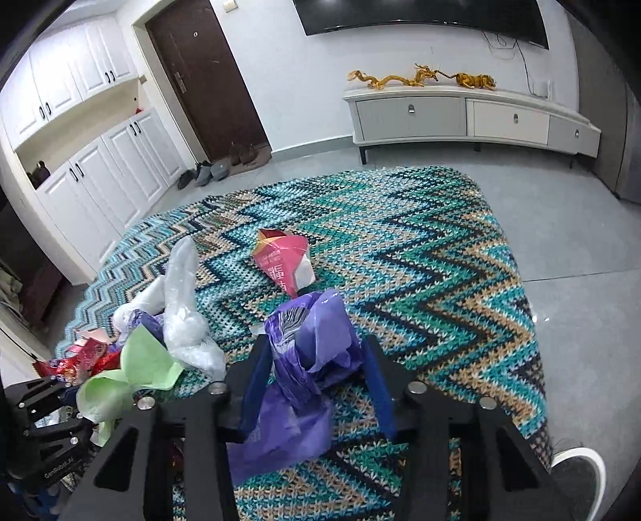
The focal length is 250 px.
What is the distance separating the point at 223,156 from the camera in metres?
2.17

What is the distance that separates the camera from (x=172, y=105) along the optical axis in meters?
1.59

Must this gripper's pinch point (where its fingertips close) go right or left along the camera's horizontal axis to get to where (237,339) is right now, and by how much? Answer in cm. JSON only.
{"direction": "left", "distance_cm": 5.5}

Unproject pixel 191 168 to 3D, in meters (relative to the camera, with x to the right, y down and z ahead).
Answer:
(-1.278, -1.123, 2.098)

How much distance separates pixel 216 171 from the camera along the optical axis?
1.76 m

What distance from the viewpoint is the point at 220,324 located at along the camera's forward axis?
6.67 inches

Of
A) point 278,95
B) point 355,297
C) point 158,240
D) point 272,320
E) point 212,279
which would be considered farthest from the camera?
point 278,95

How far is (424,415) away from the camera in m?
0.06

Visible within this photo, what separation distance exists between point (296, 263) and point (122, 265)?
0.34 meters

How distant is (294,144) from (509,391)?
5.677 feet

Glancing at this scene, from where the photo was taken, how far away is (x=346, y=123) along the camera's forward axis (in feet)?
4.32

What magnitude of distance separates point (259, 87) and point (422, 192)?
1553 mm

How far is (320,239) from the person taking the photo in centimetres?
19.9

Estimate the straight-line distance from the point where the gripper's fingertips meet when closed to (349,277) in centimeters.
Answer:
5.5

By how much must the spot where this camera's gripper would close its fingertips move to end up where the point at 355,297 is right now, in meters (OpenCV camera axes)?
(0.023, -0.025, 0.023)

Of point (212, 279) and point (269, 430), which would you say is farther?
point (212, 279)

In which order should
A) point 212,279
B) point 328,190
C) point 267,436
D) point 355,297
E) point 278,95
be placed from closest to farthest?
1. point 267,436
2. point 355,297
3. point 212,279
4. point 328,190
5. point 278,95

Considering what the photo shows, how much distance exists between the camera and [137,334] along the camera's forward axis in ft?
0.47

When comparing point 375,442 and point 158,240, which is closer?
point 375,442

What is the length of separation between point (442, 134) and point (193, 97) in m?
2.17

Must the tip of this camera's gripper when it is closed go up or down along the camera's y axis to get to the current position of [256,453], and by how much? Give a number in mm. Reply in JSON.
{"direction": "down", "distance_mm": 38}

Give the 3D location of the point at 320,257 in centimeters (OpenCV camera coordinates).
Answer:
(0.3, -1.6, 18.5)

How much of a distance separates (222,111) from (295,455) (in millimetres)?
2504

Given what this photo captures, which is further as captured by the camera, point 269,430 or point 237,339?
point 237,339

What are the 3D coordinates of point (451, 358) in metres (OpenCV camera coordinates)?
(0.070, 0.041, 0.109)

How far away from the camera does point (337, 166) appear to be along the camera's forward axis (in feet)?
4.30

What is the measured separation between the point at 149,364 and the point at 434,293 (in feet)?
0.66
